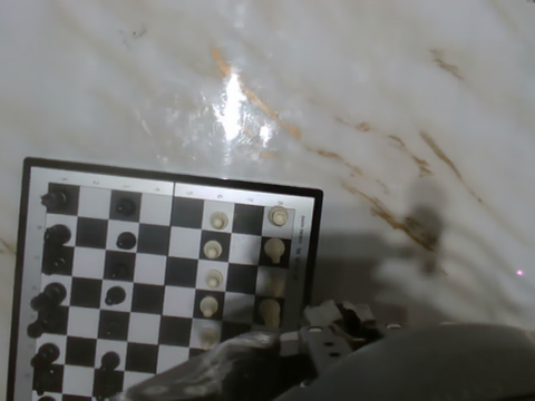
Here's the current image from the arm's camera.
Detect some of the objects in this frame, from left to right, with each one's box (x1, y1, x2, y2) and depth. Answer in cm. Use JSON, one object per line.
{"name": "black and white chessboard", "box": [8, 159, 322, 401], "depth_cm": 37.3}
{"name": "black chess piece", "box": [31, 283, 67, 311], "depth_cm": 36.5}
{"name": "black chess piece", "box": [31, 343, 60, 368], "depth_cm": 37.6}
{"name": "black chess piece", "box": [41, 190, 69, 211], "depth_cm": 36.8}
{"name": "black chess piece", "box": [42, 254, 68, 275], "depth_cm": 37.1}
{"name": "black chess piece", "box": [45, 224, 71, 246], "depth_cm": 36.9}
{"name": "black chess piece", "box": [105, 286, 126, 305], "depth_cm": 37.0}
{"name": "black chess piece", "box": [116, 232, 137, 250], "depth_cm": 37.1}
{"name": "black chess piece", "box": [116, 198, 137, 217], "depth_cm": 37.0}
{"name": "white chess piece", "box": [200, 296, 218, 317], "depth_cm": 37.6}
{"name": "white chess piece", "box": [200, 329, 218, 351], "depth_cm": 37.7}
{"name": "white chess piece", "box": [203, 241, 223, 260], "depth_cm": 37.1}
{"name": "white chess piece", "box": [205, 270, 223, 288], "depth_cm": 37.4}
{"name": "white chess piece", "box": [210, 212, 228, 229], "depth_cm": 37.1}
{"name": "white chess piece", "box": [259, 299, 281, 329], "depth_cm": 37.6}
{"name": "white chess piece", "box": [264, 238, 285, 264], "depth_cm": 37.3}
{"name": "white chess piece", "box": [265, 276, 285, 297], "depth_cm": 37.6}
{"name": "white chess piece", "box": [269, 206, 289, 226], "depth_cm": 37.0}

